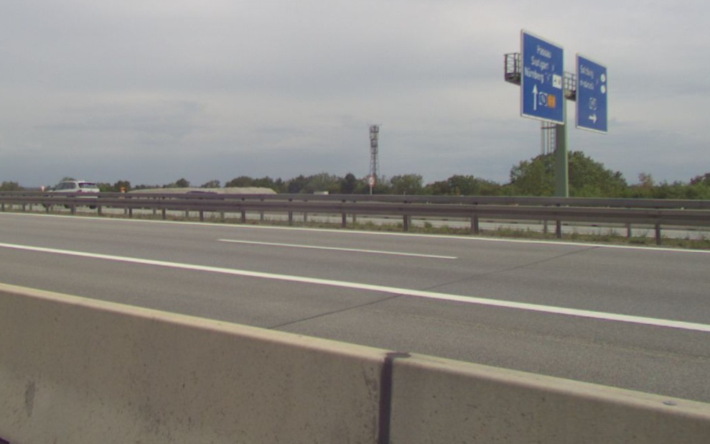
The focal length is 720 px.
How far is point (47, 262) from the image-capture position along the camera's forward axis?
1235 centimetres

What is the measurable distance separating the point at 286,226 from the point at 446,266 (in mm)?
10278

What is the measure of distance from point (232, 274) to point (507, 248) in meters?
6.39

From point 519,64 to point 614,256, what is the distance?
2489cm

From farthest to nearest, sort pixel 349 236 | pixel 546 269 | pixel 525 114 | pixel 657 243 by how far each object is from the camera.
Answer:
pixel 525 114, pixel 349 236, pixel 657 243, pixel 546 269

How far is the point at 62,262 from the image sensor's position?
12357mm

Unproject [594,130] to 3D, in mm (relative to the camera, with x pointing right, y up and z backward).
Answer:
(14272, 5500, -46756)

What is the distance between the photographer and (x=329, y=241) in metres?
16.8

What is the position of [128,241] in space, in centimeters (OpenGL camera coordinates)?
(-544, -49, -1666)

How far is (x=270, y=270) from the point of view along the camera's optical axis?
11308 mm

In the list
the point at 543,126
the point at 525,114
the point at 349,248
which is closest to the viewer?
the point at 349,248

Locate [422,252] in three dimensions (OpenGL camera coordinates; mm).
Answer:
(1228, -556, -14290)

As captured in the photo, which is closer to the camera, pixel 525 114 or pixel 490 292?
pixel 490 292

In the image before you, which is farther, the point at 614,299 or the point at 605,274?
the point at 605,274

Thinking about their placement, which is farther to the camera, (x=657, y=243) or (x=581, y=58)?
(x=581, y=58)

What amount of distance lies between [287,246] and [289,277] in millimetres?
4836

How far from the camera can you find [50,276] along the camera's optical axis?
1047cm

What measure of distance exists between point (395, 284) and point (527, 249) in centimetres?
563

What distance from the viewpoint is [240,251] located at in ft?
47.5

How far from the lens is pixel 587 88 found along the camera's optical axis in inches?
1792

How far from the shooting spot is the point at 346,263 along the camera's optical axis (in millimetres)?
12415

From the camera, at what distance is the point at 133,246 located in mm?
15481

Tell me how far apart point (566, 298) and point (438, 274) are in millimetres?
2236
